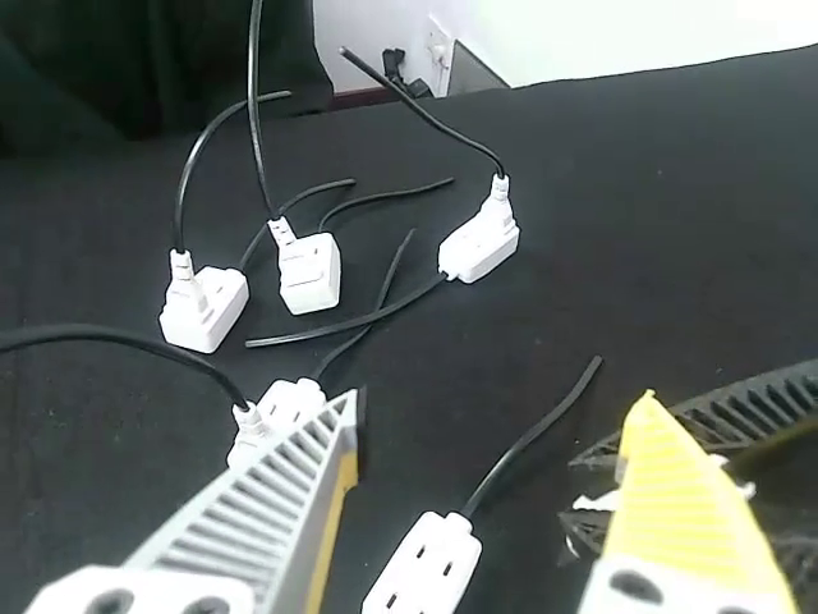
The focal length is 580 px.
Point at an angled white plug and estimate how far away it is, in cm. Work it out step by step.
Location: (487, 239)
Opposite edges: (453, 279), (511, 206)
Span in the image = √((511 − 453)² + (279 − 206)²) = 93 px
True span ≈ 5.9 cm
Distance from the camera = focal length × true span ÷ span in the image = 580 × 5.9 ÷ 93 = 36.8 cm
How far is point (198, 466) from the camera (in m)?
0.271
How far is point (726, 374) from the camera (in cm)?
31.8
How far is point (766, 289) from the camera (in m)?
0.362
